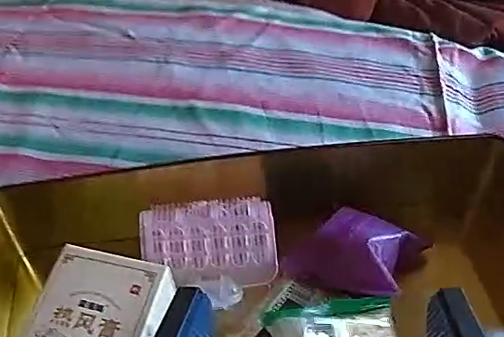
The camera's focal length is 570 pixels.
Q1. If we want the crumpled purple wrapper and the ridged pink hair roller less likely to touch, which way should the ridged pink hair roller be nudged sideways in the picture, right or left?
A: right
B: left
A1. B

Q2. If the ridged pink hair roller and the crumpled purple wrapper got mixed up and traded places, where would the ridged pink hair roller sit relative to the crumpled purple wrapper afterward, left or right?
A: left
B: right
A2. B

